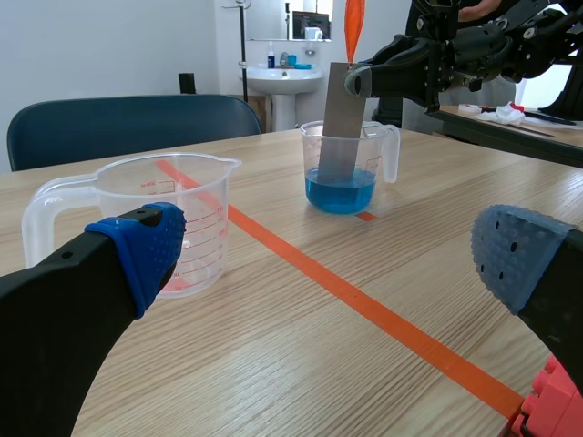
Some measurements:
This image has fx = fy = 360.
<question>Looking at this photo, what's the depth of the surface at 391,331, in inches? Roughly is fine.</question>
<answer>The surface at 391,331 is at a depth of 9 inches.</answer>
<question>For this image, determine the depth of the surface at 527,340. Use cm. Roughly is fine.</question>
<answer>Relative to the camera, the surface at 527,340 sits at a depth of 23 centimeters.</answer>
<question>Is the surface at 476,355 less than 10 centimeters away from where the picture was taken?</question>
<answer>no</answer>
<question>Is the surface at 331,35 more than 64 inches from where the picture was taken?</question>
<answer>yes</answer>
